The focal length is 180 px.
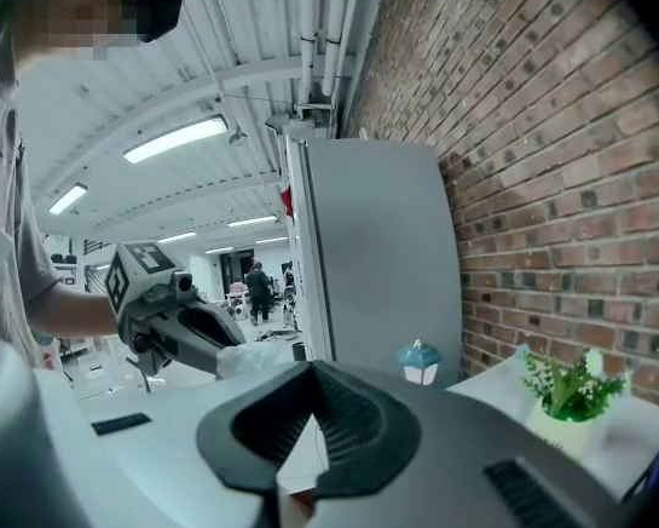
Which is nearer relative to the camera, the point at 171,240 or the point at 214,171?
the point at 214,171

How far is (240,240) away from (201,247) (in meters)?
0.885

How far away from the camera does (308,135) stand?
1715mm

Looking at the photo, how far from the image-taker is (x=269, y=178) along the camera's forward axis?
9.287 feet

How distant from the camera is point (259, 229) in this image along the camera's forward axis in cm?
345.9

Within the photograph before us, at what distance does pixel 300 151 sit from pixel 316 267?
1.196 feet

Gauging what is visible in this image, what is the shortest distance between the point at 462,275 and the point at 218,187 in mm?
3502

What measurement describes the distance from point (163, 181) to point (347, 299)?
3.497 meters

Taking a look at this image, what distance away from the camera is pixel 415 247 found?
0.561m

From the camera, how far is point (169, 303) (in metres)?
0.165

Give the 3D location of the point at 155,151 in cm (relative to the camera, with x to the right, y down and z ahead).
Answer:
(-168.6, -114.8, 120.4)

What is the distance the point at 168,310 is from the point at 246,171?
317.1 centimetres

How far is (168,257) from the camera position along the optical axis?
19.4cm

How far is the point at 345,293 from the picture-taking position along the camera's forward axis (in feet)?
1.719

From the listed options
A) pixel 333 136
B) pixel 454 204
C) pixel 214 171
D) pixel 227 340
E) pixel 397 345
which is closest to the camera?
pixel 227 340

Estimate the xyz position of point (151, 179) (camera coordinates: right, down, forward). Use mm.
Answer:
(-2753, -1380, 2005)

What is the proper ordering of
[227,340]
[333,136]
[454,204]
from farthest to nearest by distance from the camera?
[333,136]
[454,204]
[227,340]

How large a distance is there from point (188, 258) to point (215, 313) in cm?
417.4

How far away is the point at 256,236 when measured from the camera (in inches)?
136.49

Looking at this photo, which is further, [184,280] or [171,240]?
[171,240]

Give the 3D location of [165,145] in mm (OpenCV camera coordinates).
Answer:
(-1541, -1169, 1198)

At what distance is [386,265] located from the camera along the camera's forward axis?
545 millimetres

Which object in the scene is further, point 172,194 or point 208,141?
point 172,194
